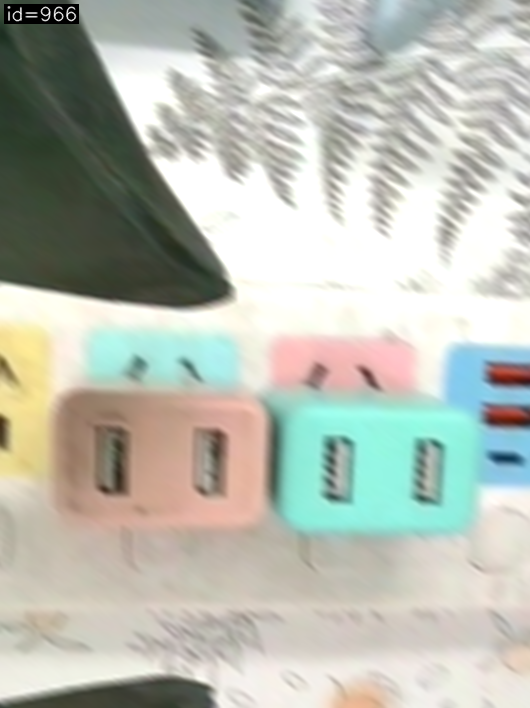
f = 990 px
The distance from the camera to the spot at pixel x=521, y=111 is 10.6 inches.
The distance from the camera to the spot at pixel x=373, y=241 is 10.4 inches.
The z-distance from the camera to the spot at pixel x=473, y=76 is 10.5 inches.
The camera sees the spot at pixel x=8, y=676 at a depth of 10.0 inches.
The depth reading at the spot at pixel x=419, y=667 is 10.6 inches.
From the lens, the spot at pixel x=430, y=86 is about 10.4 inches away.
